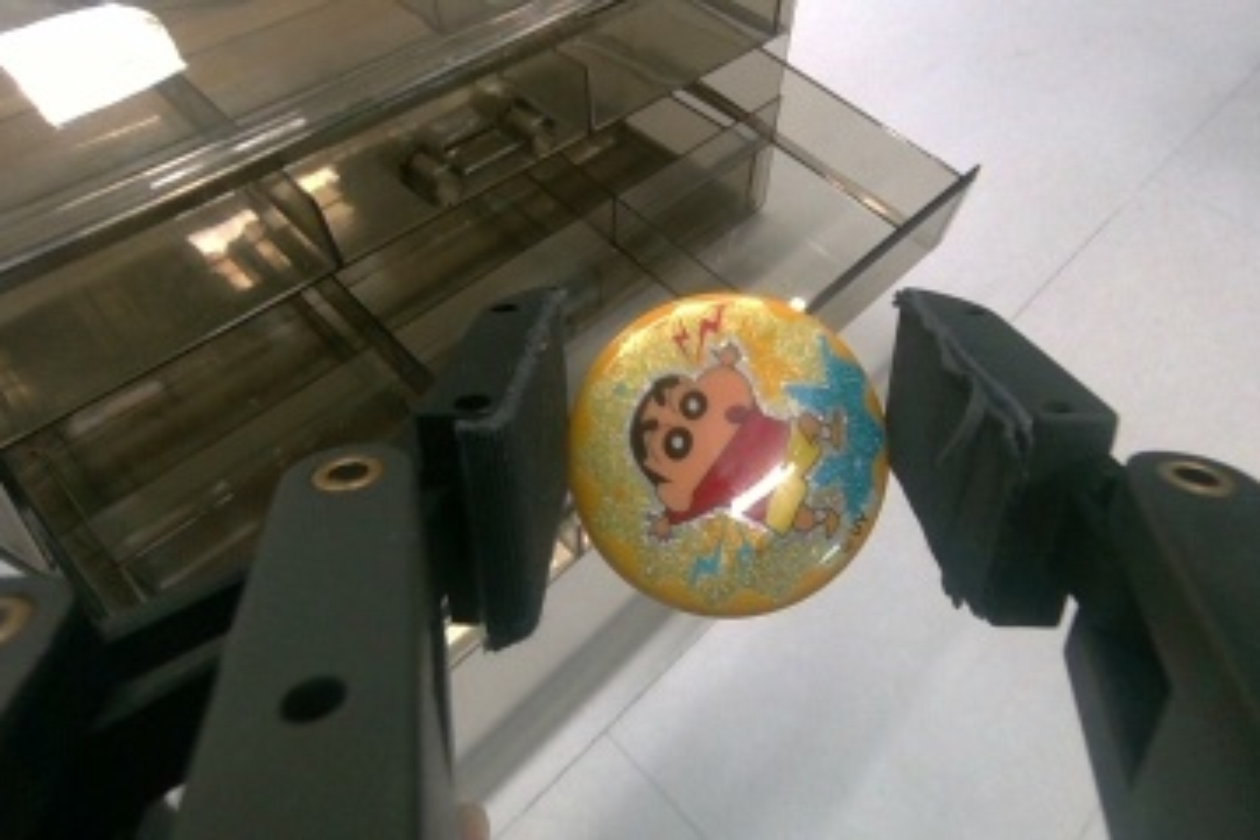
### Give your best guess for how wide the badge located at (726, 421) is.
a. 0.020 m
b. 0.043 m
b. 0.043 m

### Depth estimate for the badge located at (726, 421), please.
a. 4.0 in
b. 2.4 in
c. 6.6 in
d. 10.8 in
a. 4.0 in

